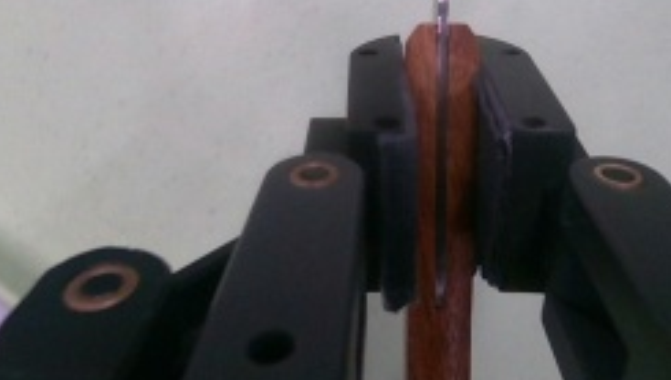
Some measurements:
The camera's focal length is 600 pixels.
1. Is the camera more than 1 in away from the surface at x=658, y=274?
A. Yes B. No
A
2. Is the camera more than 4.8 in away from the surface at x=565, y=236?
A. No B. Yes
A
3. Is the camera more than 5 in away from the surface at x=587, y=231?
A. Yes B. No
B
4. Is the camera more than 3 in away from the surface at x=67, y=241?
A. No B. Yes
B
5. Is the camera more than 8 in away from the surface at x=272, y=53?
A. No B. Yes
A
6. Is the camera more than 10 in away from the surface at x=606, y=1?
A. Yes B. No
B
